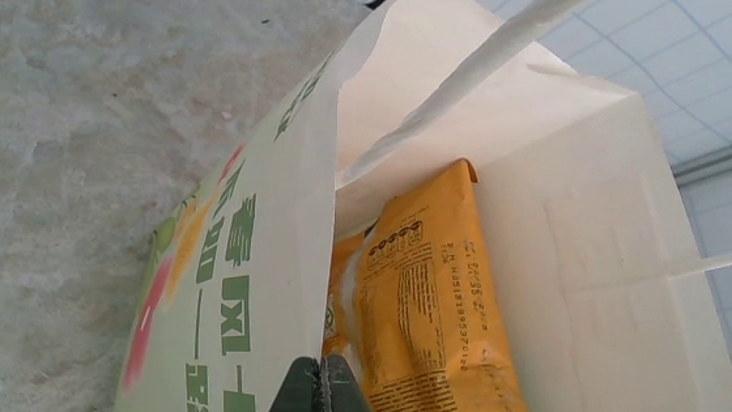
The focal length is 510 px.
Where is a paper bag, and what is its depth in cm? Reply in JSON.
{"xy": [620, 351], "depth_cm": 18.2}
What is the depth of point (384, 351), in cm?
23.2
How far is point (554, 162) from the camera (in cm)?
21.1
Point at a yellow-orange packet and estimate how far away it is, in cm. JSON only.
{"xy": [439, 379], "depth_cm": 20.5}
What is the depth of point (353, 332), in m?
0.26
